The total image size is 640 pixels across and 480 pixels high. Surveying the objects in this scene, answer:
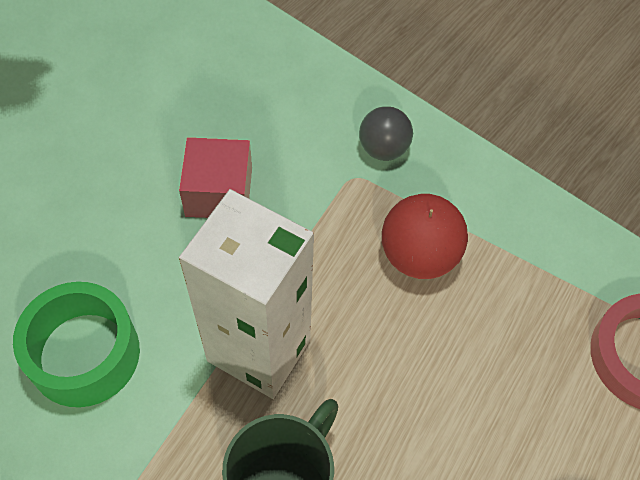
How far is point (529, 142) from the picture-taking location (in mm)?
1799

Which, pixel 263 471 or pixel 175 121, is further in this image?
pixel 175 121

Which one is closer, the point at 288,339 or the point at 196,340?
the point at 288,339

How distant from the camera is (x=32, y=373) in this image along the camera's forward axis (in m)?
0.685

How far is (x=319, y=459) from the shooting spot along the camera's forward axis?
0.658 meters

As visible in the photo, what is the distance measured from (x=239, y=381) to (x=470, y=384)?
0.671 feet

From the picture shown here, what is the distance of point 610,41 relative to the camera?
6.375 ft

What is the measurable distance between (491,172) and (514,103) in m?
1.061

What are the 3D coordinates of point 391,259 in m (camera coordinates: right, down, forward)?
(0.065, 0.018, 0.755)

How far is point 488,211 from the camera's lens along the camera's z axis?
82.5 centimetres

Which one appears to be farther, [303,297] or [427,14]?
[427,14]

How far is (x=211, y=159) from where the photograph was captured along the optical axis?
79.0 centimetres

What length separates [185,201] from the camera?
31.06 inches

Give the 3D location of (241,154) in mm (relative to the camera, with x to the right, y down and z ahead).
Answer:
(-75, -81, 793)

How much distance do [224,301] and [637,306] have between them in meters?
0.391

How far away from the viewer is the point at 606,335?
2.419 feet

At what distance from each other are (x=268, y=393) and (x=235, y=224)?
202mm

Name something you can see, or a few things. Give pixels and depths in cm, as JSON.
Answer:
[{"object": "mug", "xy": [283, 448], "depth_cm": 69.2}]
